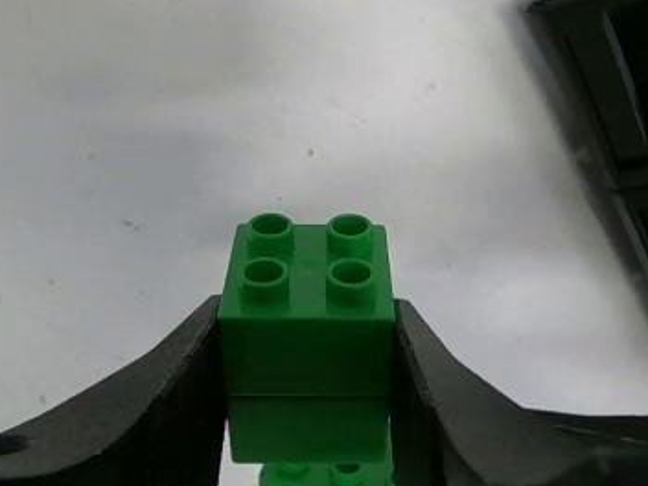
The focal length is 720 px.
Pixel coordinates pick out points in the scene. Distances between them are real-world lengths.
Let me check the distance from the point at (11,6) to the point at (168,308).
Approx. 5.0 in
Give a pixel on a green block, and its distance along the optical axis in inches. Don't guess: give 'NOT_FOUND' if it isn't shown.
(304,312), 5.0 in
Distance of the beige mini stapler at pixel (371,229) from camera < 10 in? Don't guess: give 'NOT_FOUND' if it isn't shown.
NOT_FOUND
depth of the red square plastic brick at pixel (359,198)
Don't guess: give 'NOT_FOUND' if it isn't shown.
NOT_FOUND
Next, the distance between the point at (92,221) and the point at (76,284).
Approx. 1.0 in
